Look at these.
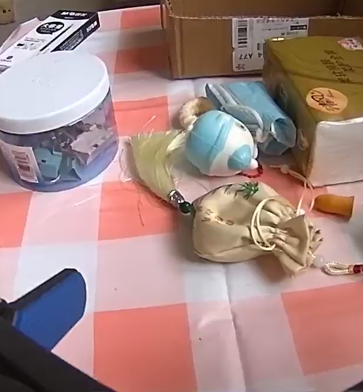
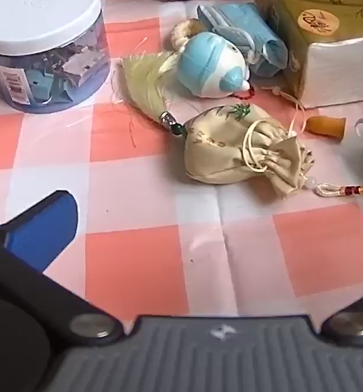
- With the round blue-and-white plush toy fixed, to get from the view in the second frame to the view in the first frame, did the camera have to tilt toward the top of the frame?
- Yes.
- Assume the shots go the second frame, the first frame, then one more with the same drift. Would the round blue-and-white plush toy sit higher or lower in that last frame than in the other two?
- Lower.
